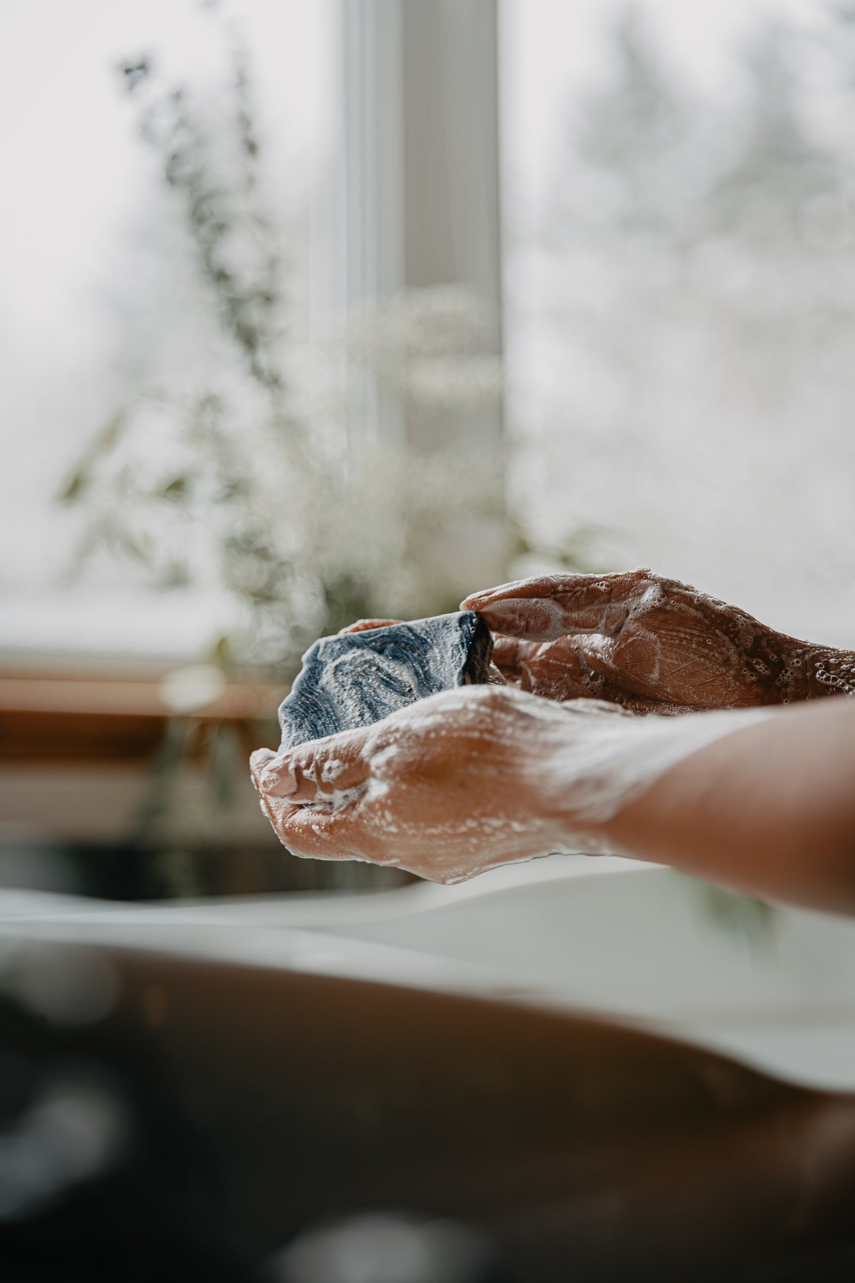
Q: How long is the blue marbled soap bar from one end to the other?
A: 85 millimetres
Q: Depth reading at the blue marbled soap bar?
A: 508 millimetres
